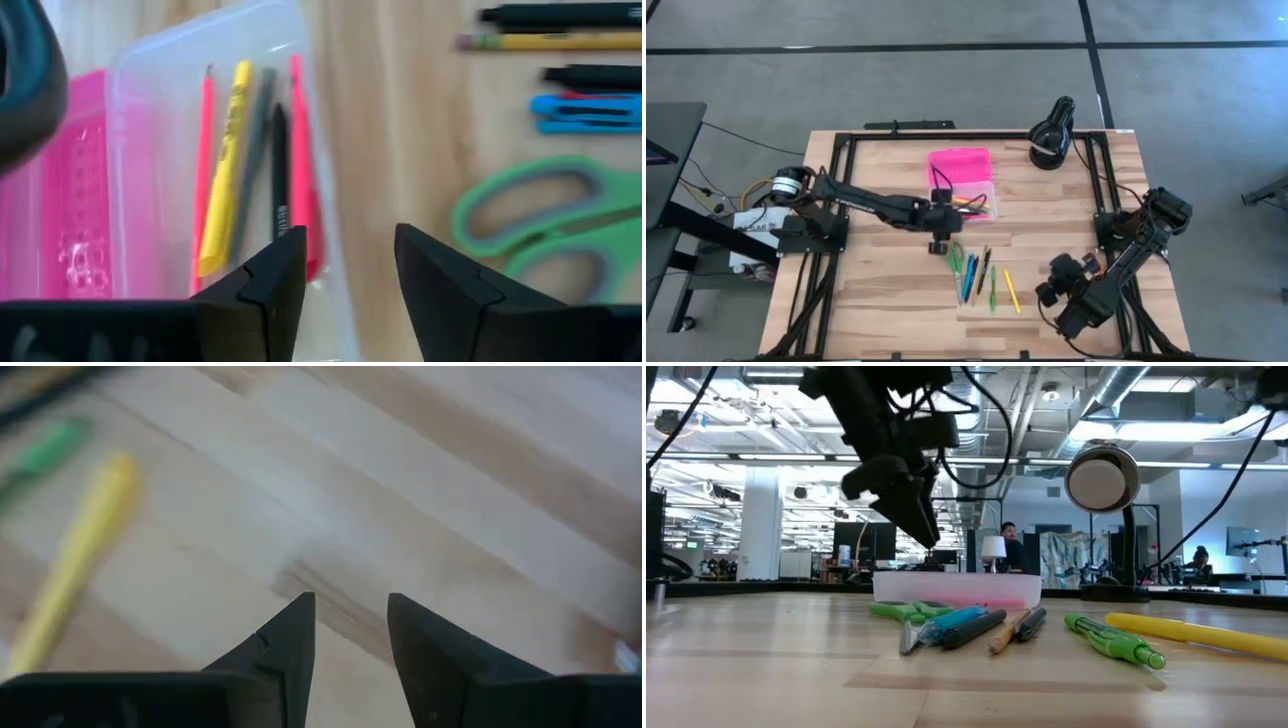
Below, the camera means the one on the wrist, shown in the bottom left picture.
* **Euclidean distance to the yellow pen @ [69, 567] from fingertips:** 15 centimeters.
